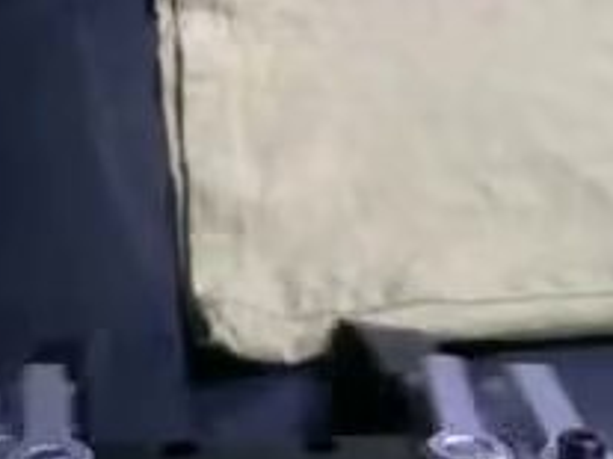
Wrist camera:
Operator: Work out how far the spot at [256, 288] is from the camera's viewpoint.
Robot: 252 mm
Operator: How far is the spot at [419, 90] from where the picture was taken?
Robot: 326 mm
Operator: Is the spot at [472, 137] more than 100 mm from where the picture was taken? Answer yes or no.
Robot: Yes
